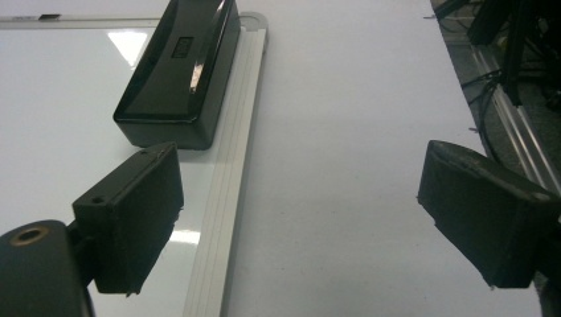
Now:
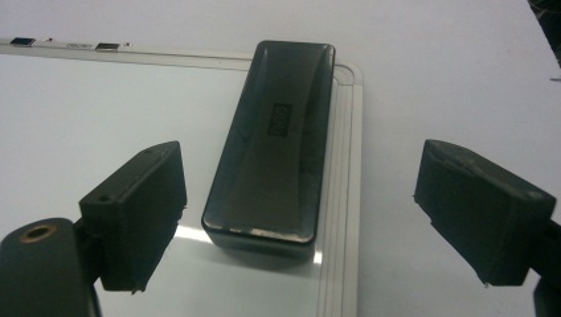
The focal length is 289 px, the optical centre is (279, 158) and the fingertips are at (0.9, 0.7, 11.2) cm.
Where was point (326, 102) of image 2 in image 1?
[221, 32]
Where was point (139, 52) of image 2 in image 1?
[78, 19]
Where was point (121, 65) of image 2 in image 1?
[62, 31]
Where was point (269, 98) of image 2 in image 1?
[176, 33]
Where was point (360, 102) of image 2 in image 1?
[262, 41]
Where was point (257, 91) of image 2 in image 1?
[167, 30]
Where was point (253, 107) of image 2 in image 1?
[162, 40]
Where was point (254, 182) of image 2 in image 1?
[156, 88]
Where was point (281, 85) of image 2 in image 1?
[187, 23]
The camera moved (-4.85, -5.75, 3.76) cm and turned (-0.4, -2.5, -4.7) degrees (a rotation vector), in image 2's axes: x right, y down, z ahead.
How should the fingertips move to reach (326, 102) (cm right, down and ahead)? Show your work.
Match in image 1: (221, 32)
Lens distortion: small
Corrected for the turn = (221, 32) rotated by (0.4, 2.5, 4.7) degrees = (244, 27)
Parallax in x = 244 - 326 = -82 px
Pixels from centre = 244 - 279 = -35 px
Depth = (focal length × move right - pixels from centre × move ahead) / parallax = (289 × (-4.85) - (-35) × 3.76) / (-82) = (-1401.65 - (-131.6)) / (-82) = -1270.05 / (-82) = 15.5 cm
Right of the camera = (x - centre x) × depth / focal length = (326 - 279) × 15.5 / 289 = 2.5 cm
Down from the camera = (y - centre y) × depth / focal length = (102 - 158) × 15.5 / 289 = -3.0 cm
Offset = (right, down, depth) - fingertips = (2.5, -3.0, 15.5) - (0.9, 0.7, 11.2) = (1.6, -3.7, 4.3) cm
Would the fingertips close on that exact spot? no
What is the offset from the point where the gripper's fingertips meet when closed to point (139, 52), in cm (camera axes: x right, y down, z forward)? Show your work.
Match in image 1: (78, 19)
Lens distortion: small
Corrected for the turn = (78, 19) rotated by (0.4, 2.5, 4.7) degrees = (107, 5)
Parallax in y = 5 - 52 = -47 px
Pixels from centre = 5 - 158 = -153 px
Depth = (focal length × move down - pixels from centre × move ahead) / parallax = (289 × (-5.75) - (-153) × 3.76) / (-47) = (-1661.75 - (-575.28)) / (-47) = -1086.47 / (-47) = 23.1 cm
Right of the camera ≈ -11.3 cm
Down from the camera ≈ -8.6 cm
Offset = (right, down, depth) - fingertips = (-11.3, -8.6, 23.1) - (0.9, 0.7, 11.2) = (-12.2, -9.3, 11.9) cm
Would the fingertips close on that exact spot? no
